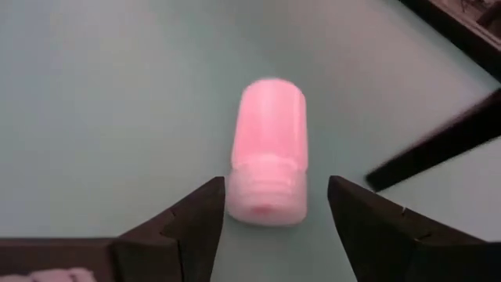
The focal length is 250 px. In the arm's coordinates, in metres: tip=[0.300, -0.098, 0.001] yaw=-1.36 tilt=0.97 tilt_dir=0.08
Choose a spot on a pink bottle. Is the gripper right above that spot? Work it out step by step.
Pink bottle: pixel (267, 185)
Where the gripper would land: (276, 185)
Offset right in the image ≈ -0.006 m
Offset up in the image ≈ -0.005 m
Image right, in the arm's axes = (cos(yaw), sin(yaw)) = (cos(-1.36), sin(-1.36)) = (0.209, -0.978)
Image up, in the arm's axes = (-sin(yaw), cos(yaw)) = (0.978, 0.209)
Move = offset right × image right + offset up × image up = -0.006 × (0.209, -0.978) + (-0.005) × (0.978, 0.209) = (-0.006, 0.005) m
New position = tip + move = (0.300, -0.098) + (-0.006, 0.005) = (0.294, -0.093) m
Length of the move = √((-0.006)² + 0.005²) = 0.008 m
Lined up (within 0.02 m)? 0.008 < 0.02, so yes
